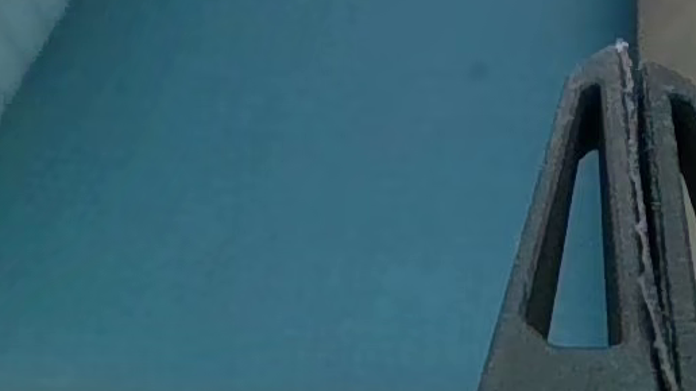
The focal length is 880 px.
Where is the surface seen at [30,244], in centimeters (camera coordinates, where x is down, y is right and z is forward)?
(3.2, -21.5, 68.5)

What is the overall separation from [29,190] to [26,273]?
7.4 centimetres

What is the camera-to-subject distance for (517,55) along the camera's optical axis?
698 mm

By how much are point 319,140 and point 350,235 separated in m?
0.092

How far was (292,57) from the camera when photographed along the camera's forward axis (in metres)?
0.747

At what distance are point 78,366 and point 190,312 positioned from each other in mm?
74

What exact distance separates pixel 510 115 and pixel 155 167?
267mm

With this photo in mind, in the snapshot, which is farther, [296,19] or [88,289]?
[296,19]

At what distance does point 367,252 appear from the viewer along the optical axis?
619 mm

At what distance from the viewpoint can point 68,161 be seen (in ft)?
2.379

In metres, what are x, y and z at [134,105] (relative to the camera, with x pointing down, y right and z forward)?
(-0.073, -0.163, 0.747)

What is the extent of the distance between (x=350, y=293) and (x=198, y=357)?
101mm

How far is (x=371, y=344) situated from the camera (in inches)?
22.83

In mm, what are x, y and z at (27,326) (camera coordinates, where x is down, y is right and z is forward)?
(84, -203, 646)

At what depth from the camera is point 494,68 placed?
69.5cm

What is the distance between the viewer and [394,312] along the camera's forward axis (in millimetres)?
588

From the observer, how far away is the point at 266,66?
74.6 centimetres

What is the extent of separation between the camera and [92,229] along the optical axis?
2.234 feet

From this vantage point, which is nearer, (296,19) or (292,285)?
(292,285)

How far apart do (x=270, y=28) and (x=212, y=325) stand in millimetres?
276
